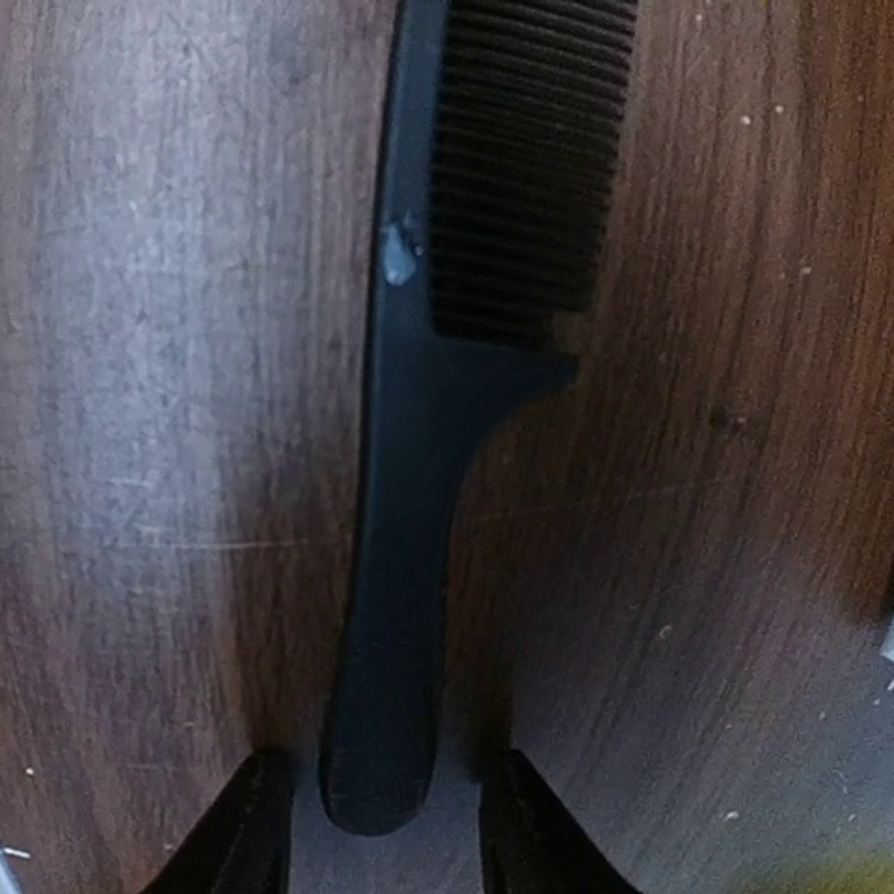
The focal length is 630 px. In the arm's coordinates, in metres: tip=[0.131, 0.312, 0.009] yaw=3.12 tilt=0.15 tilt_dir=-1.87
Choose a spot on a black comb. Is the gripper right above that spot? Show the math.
Black comb: at (507, 92)
Going straight down, the gripper lands at: (384, 781)
Error right in the image ≈ 0.015 m
Error up in the image ≈ 0.098 m
Image right, in the arm's axes = (cos(yaw), sin(yaw)) = (cos(3.12), sin(3.12)) = (-1.000, 0.022)
Image up, in the arm's axes = (-sin(yaw), cos(yaw)) = (-0.022, -1.000)
Move = error right × image right + error up × image up = 0.015 × (-1.000, 0.022) + 0.098 × (-0.022, -1.000) = (-0.017, -0.098) m
Goal = tip + move = (0.131, 0.312) + (-0.017, -0.098) = (0.114, 0.214) m
Distance to move = √((-0.017)² + (-0.098)²) = 0.099 m
Lined up (within 0.02 m)? 0.099 ≥ 0.02, so no
